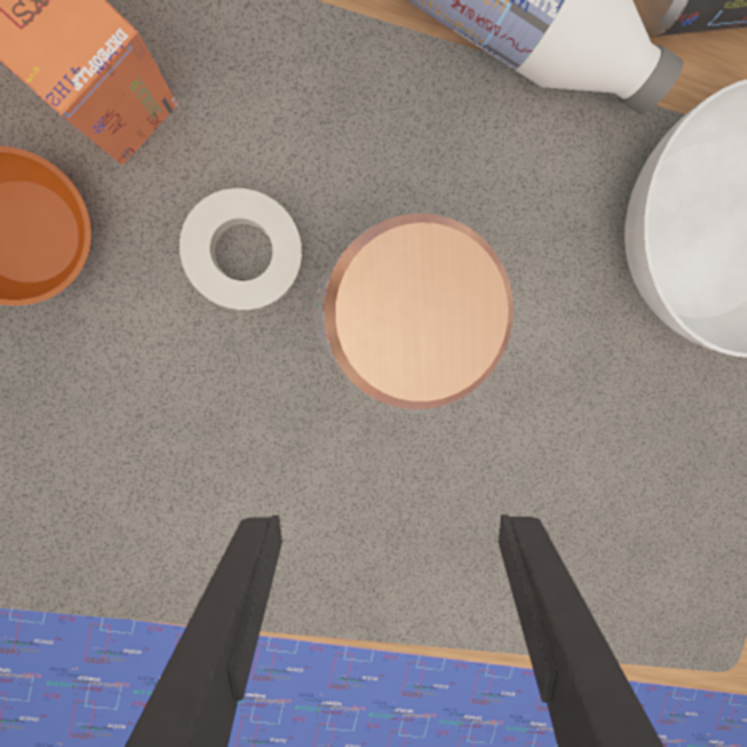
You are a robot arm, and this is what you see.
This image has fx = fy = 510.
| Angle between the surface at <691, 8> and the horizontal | 59° |
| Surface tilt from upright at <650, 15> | 0° |
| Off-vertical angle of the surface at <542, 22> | 45° |
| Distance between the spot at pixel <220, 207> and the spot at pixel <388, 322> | 13 cm |
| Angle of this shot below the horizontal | 78° |
